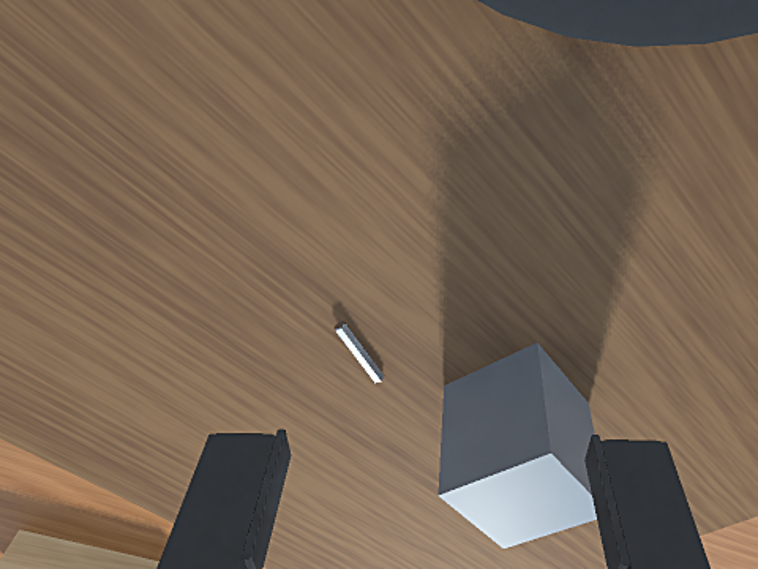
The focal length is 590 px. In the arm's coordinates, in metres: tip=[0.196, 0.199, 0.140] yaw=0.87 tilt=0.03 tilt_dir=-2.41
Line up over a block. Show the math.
Block: at (517, 449)
Where the gripper would land: (451, 220)
Gap right in the image ≈ 0.025 m
Gap up in the image ≈ -0.062 m
Image right, in the arm's axes = (cos(yaw), sin(yaw)) = (cos(0.87), sin(0.87)) = (0.645, 0.764)
Image up, in the arm's axes = (-sin(yaw), cos(yaw)) = (-0.764, 0.645)
Move = gap right × image right + gap up × image up = 0.025 × (0.645, 0.764) + (-0.062) × (-0.764, 0.645) = (0.063, -0.021) m
New position = tip + move = (0.196, 0.199) + (0.063, -0.021) = (0.259, 0.178) m
Length of the move = √(0.063² + (-0.021)²) = 0.066 m
Lined up before moving (within 0.02 m)? 0.066 ≥ 0.02, so no
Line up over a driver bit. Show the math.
Driver bit: at (359, 351)
Where the gripper would land: (451, 220)
Gap right in the image ≈ -0.035 m
Gap up in the image ≈ -0.058 m
Image right, in the arm's axes = (cos(yaw), sin(yaw)) = (cos(0.87), sin(0.87)) = (0.645, 0.764)
Image up, in the arm's axes = (-sin(yaw), cos(yaw)) = (-0.764, 0.645)
Move = gap right × image right + gap up × image up = -0.035 × (0.645, 0.764) + (-0.058) × (-0.764, 0.645) = (0.022, -0.064) m
New position = tip + move = (0.196, 0.199) + (0.022, -0.064) = (0.218, 0.135) m
Length of the move = √(0.022² + (-0.064)²) = 0.068 m
Lined up before moving (within 0.02 m)? 0.068 ≥ 0.02, so no
